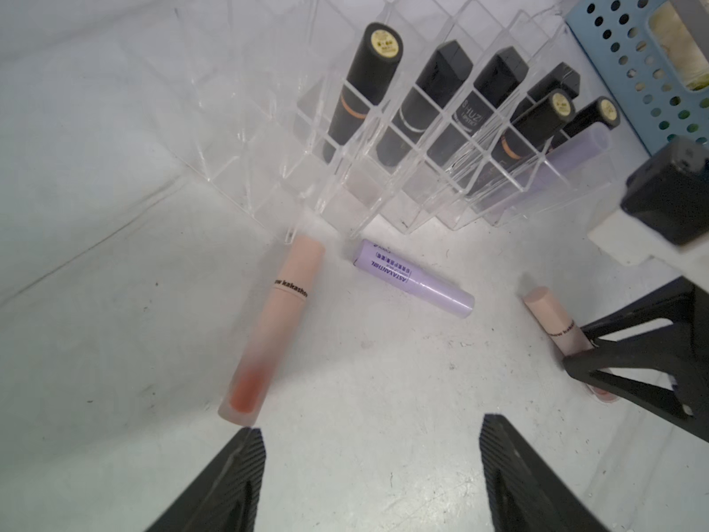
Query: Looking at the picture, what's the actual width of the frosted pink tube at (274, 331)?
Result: 0.019 m.
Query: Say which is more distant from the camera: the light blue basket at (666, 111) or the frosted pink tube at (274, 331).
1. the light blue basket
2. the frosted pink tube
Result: 1
